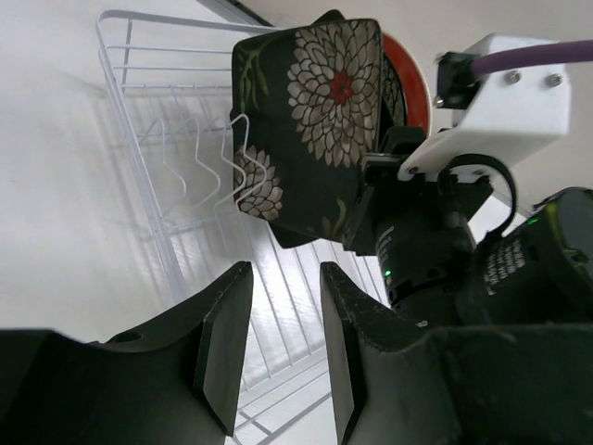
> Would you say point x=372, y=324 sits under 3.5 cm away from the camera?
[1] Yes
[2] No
[2] No
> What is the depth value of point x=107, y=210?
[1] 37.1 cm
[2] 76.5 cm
[1] 37.1 cm
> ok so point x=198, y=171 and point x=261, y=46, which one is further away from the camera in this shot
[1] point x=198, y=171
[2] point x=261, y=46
[1] point x=198, y=171
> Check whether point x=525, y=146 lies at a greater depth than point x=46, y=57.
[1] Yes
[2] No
[2] No
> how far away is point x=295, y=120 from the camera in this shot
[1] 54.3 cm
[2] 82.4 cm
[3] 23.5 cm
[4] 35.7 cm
[4] 35.7 cm
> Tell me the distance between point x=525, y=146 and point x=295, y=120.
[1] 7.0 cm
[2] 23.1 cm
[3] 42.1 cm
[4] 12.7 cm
[2] 23.1 cm
